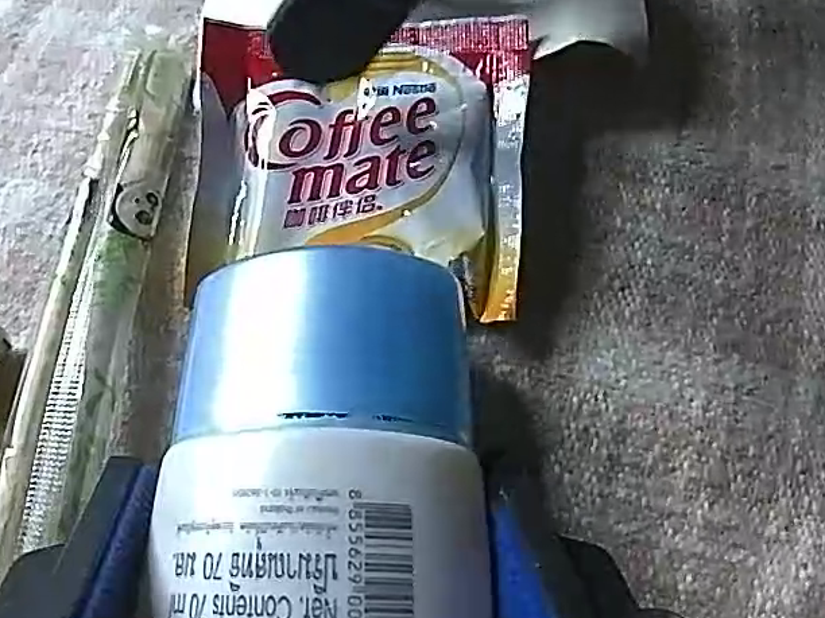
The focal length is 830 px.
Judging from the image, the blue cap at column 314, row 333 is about 1.5 inches long.
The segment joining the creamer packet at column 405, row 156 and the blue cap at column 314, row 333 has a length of 2.0 inches.
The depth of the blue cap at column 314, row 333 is 4.1 inches.
